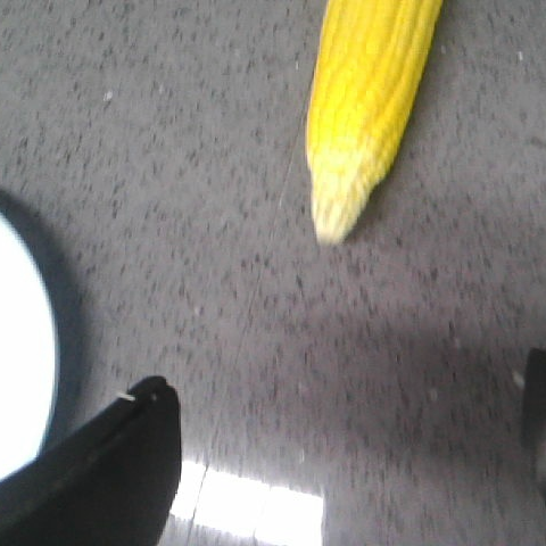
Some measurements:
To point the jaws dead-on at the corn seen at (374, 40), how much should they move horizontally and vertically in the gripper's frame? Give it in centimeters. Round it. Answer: You'd move 1 cm to the right and 7 cm up.
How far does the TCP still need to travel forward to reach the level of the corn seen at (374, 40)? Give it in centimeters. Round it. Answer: Close to 16 cm.
